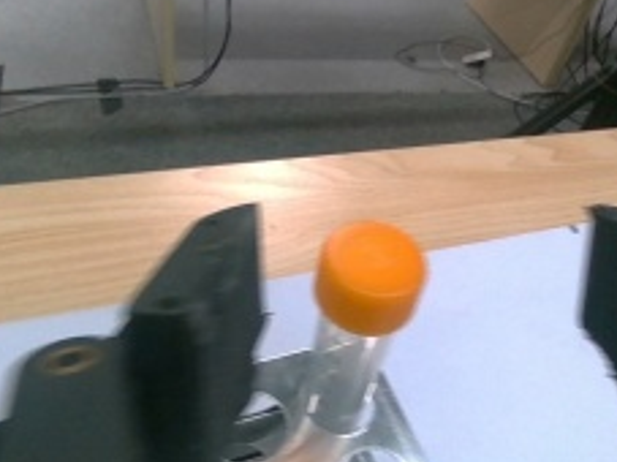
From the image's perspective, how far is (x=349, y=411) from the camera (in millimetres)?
142

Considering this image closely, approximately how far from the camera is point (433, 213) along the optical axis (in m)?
0.346

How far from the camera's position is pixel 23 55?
156.7 cm

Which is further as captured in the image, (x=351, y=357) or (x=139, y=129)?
(x=139, y=129)

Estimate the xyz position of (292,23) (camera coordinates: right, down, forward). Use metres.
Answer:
(-0.046, -0.663, 1.901)

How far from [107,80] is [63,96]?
11.7 cm

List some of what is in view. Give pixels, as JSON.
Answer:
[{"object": "orange-capped clear tube", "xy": [360, 322]}]

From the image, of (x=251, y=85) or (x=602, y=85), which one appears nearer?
(x=602, y=85)

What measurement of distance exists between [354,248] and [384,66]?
1.763m

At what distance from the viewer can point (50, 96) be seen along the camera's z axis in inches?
57.80

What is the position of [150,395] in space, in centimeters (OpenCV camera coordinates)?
(-2.0, 2.1, 7.8)

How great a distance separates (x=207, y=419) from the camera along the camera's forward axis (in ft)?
0.257

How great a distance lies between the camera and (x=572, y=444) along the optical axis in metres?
0.229

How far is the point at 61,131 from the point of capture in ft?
4.576

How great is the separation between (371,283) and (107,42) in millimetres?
1731

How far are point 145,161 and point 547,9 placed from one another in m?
1.264

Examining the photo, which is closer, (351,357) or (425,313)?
(351,357)

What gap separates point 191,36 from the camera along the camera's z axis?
1.547 meters
